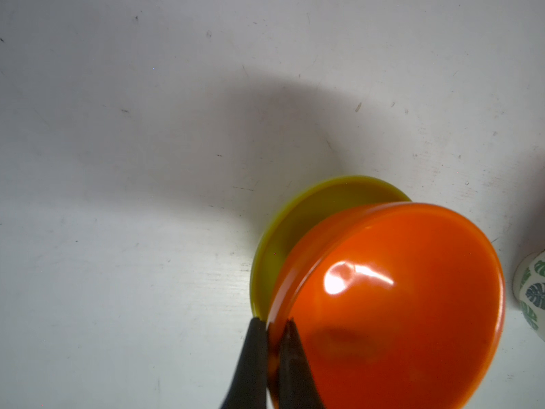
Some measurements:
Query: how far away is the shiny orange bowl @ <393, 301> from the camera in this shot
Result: The depth is 13.5 cm.
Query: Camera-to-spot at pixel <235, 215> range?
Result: Roughly 16.9 cm.
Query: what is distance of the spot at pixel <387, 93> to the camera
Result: Maybe 17.5 cm.
